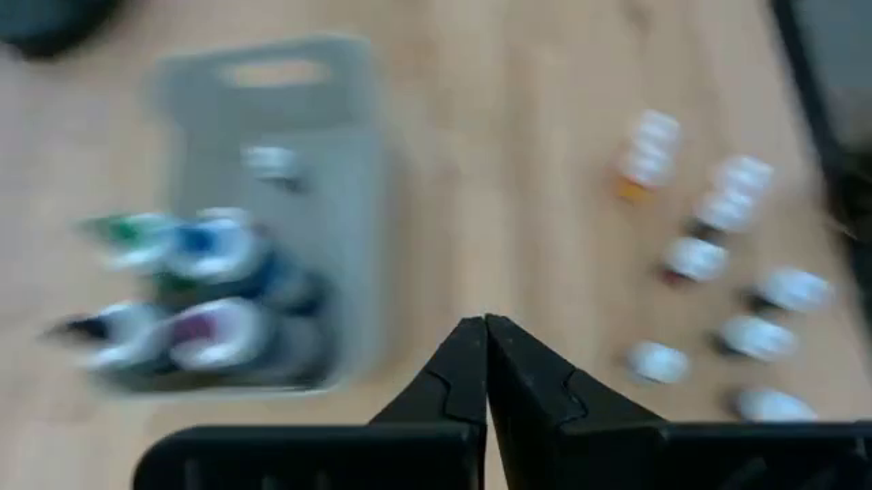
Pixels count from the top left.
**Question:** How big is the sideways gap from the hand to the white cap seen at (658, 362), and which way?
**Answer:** right 11.2 cm

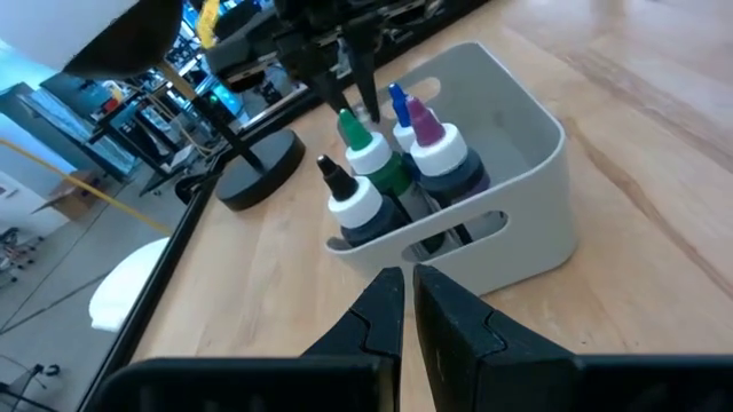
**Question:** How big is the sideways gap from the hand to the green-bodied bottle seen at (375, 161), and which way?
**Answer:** left 0.7 cm

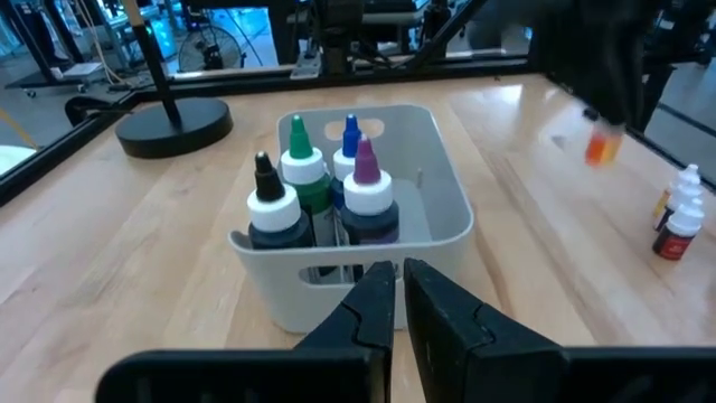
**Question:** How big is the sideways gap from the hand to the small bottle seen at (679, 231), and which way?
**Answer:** right 22.6 cm

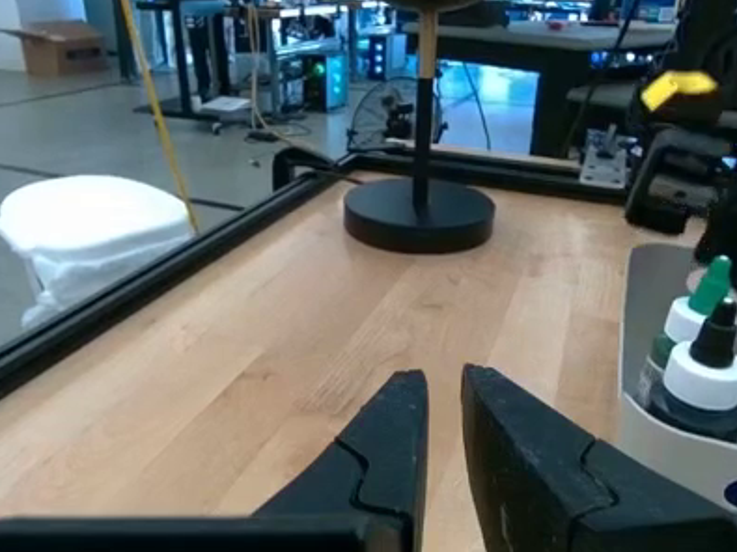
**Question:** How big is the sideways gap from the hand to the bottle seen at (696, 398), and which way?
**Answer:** right 11.0 cm

